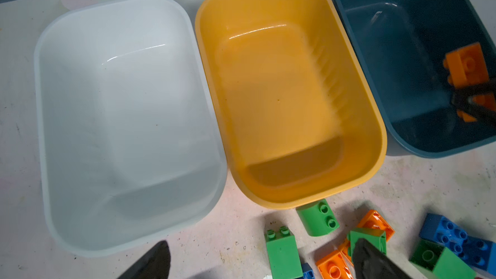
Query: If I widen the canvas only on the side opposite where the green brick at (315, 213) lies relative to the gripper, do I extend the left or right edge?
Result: Left
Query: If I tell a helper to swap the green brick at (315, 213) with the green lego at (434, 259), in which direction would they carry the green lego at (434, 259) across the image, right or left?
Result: Left
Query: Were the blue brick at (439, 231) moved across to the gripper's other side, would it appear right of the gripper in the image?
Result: No
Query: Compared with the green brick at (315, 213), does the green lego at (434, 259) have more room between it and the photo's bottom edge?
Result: No
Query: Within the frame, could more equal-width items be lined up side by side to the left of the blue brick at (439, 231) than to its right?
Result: Yes
